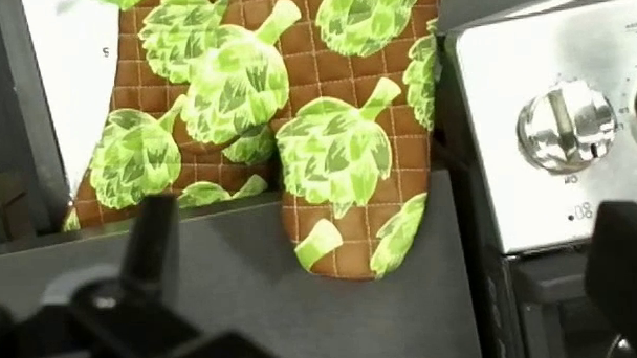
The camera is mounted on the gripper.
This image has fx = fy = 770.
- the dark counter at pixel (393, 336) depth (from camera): 0.548 m
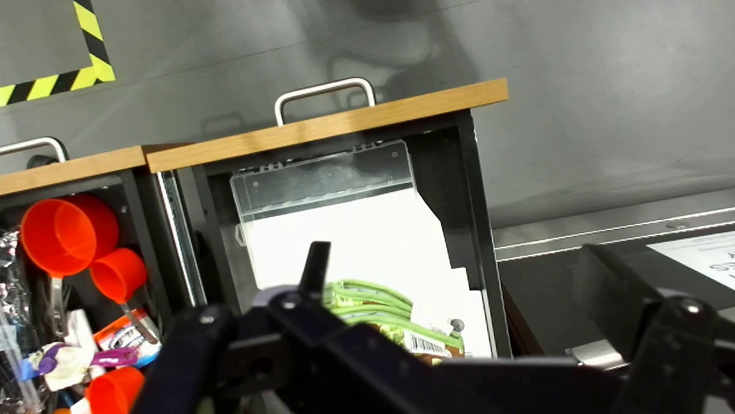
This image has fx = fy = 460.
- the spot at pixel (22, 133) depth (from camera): 1.322 m
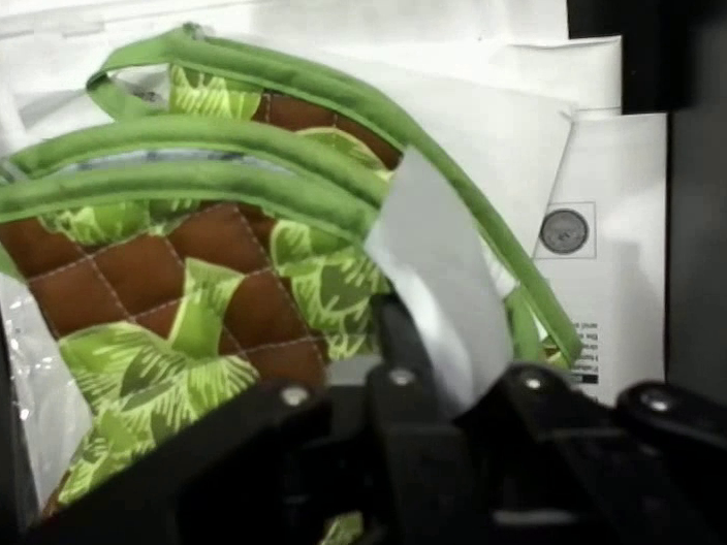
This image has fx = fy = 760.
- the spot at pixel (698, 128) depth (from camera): 0.237 m
